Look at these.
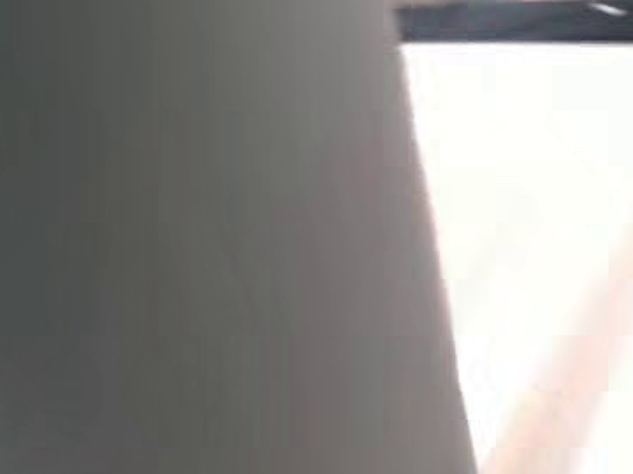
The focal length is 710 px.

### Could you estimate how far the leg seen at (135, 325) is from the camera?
Around 51 mm.

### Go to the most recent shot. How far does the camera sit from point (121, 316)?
About 50 mm from the camera.

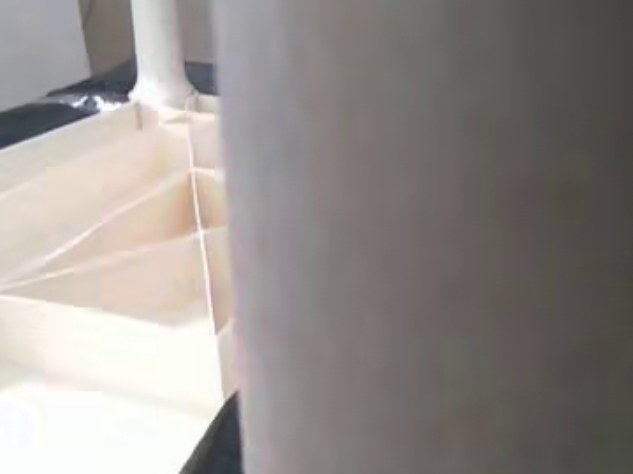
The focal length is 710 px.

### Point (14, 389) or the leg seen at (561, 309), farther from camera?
Point (14, 389), I'd say.

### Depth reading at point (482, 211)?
That's 44 mm.

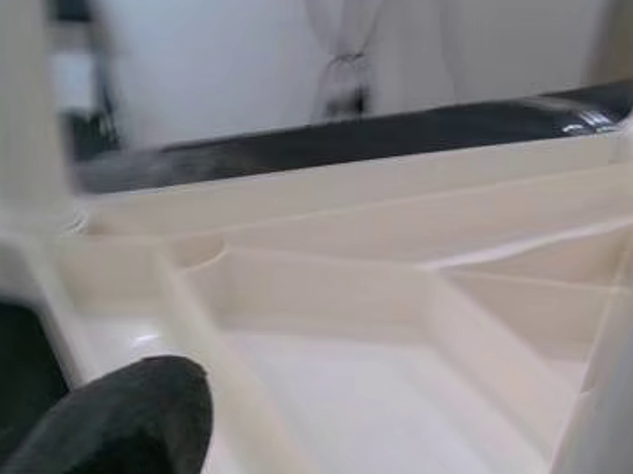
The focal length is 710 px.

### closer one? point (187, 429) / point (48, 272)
I'd say point (187, 429).

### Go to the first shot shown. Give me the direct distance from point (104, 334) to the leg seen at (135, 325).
Around 2 mm.

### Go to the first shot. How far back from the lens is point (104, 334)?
Looks like 50 mm.

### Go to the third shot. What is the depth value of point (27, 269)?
Around 310 mm.

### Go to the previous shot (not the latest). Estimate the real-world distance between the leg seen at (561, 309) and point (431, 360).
It comes to 9 mm.

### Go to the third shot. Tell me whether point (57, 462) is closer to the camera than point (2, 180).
yes

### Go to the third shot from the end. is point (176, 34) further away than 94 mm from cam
no

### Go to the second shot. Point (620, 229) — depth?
It's 42 mm away.

